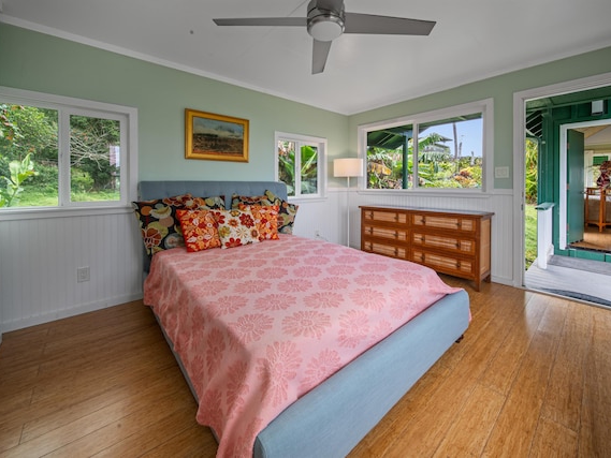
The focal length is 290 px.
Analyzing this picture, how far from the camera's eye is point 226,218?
2.76m

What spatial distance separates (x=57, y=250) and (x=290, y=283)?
7.41 ft

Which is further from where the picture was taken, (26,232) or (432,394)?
(26,232)

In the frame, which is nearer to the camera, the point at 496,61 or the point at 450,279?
the point at 496,61

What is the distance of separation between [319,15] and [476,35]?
1761mm

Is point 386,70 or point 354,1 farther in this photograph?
point 386,70

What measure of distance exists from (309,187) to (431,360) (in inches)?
133

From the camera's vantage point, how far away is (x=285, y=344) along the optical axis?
43.4 inches

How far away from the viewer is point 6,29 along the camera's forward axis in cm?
230

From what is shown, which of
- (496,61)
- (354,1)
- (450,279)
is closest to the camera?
(354,1)

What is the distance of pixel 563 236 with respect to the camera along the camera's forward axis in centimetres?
478

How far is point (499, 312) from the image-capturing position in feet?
8.65

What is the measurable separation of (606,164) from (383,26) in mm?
5463

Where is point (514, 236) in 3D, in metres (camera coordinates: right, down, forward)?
(2.39, 0.09, 3.24)

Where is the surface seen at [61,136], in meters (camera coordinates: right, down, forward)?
(-2.15, -0.81, 2.62)

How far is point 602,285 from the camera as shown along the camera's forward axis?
3.30 m

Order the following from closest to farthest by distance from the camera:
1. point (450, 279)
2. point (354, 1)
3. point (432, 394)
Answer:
1. point (432, 394)
2. point (354, 1)
3. point (450, 279)

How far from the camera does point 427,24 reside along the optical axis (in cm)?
164

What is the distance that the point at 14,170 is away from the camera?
8.06 feet

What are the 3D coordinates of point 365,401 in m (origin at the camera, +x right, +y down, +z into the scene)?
(0.26, 0.74, 1.23)

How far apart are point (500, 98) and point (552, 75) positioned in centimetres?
47

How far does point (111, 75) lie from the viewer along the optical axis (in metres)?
2.76

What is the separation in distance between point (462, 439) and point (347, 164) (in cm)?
379
